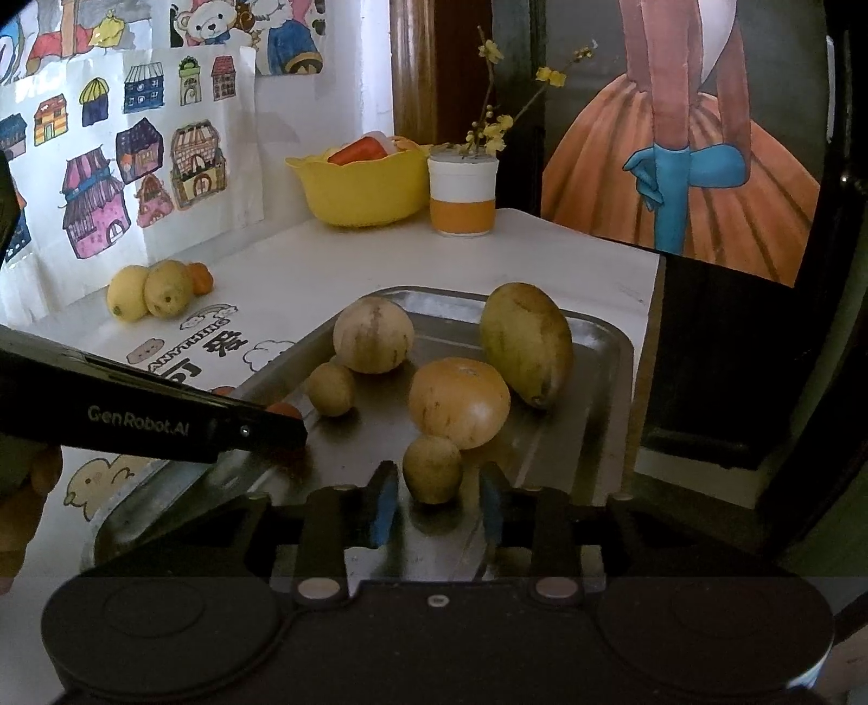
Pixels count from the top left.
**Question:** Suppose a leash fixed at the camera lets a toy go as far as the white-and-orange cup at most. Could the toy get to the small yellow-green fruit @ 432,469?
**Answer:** yes

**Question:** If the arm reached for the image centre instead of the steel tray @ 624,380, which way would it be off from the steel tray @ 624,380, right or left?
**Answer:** left

